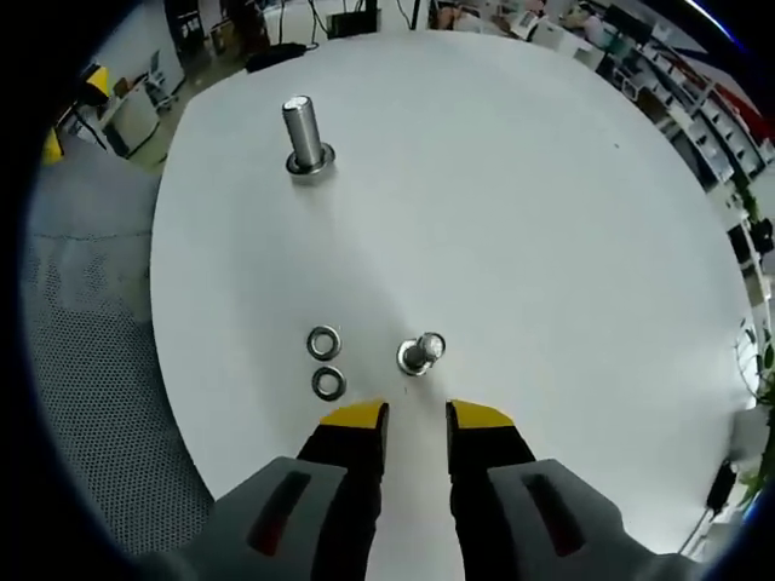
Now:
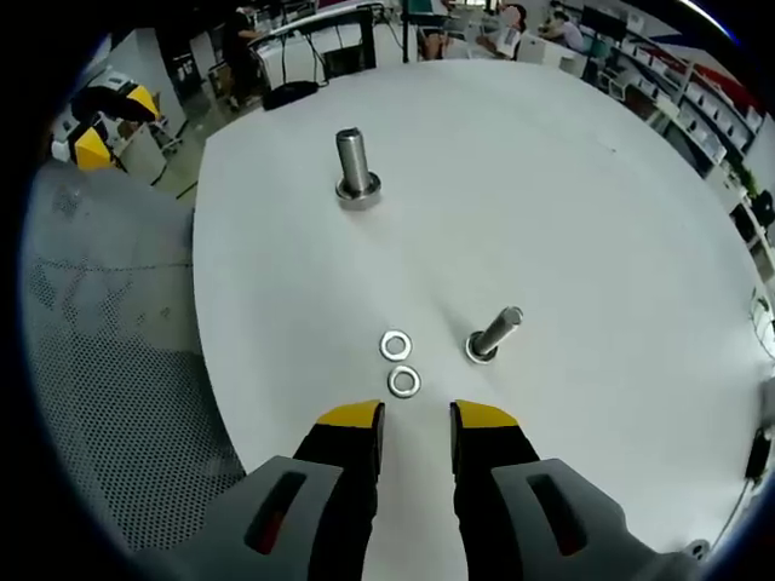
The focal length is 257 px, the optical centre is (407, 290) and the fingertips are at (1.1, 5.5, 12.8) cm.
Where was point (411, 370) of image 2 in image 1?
[338, 371]
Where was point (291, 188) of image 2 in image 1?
[249, 158]
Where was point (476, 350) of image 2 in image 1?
[407, 360]
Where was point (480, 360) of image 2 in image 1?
[411, 370]
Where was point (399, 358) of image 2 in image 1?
[325, 358]
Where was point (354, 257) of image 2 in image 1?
[295, 239]
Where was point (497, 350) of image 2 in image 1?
[427, 365]
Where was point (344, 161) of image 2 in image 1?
[292, 133]
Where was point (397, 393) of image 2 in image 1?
[322, 395]
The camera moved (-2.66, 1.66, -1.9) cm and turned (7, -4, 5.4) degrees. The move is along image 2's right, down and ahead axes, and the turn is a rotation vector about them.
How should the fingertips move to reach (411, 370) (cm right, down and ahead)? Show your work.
Same point in image 1: (338, 371)
Lens distortion: too large to triangulate
Depth ≈ 14.8 cm
Right of the camera = (x - centre x) × depth / focal length = (411 - 407) × 14.8 / 257 = 0.2 cm
Down from the camera = (y - centre y) × depth / focal length = (370 - 290) × 14.8 / 257 = 4.6 cm
From the fingertips = (right, down, depth) - fingertips = (0.2, 4.6, 14.8) - (1.1, 5.5, 12.8) = (-0.9, -0.9, 2.0) cm
Between the fingers? no
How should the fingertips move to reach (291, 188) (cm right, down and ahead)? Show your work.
Same point in image 1: (249, 158)
Lens distortion: too large to triangulate
Depth ≈ 22.5 cm
Right of the camera ≈ -11.7 cm
Down from the camera ≈ -10.3 cm
From the fingertips = (right, down, depth) - fingertips = (-11.7, -10.3, 22.5) - (1.1, 5.5, 12.8) = (-12.8, -15.8, 9.7) cm
Between the fingers? no
